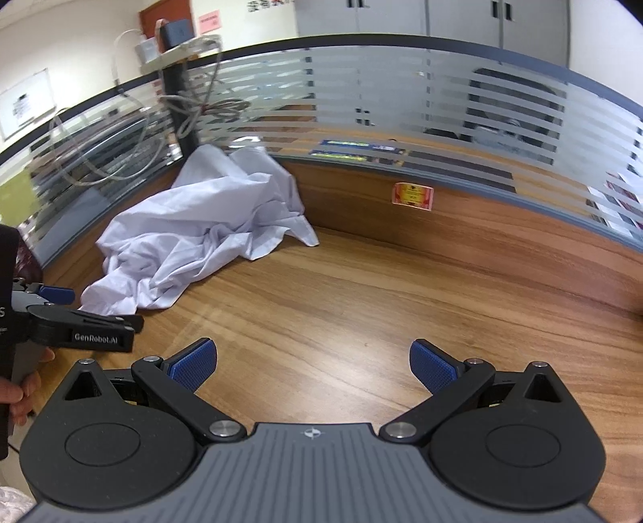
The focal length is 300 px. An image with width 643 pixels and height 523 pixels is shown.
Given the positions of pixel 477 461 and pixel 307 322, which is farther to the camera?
pixel 307 322

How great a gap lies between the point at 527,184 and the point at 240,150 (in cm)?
46.1

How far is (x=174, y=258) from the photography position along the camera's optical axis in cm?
48.8

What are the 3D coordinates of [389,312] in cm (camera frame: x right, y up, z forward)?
(10.4, -4.4, 42.4)

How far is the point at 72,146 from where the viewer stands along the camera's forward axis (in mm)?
372

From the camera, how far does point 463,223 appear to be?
0.410 meters

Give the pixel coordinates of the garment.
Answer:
(193, 241)

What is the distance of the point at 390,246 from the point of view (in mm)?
522

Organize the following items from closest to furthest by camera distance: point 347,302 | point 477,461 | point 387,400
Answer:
point 477,461 → point 387,400 → point 347,302

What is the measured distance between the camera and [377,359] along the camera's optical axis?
1.222 ft

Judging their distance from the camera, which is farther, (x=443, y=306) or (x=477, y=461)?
(x=443, y=306)

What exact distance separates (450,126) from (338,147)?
0.557ft

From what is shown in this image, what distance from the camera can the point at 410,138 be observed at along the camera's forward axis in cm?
36.4

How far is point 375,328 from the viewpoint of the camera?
1.339 feet

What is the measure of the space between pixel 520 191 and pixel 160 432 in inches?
17.95

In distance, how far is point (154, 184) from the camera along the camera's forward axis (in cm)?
53.5

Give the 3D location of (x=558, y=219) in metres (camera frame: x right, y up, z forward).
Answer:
(0.349, 0.088, 0.327)

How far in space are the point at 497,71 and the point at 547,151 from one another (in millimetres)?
122
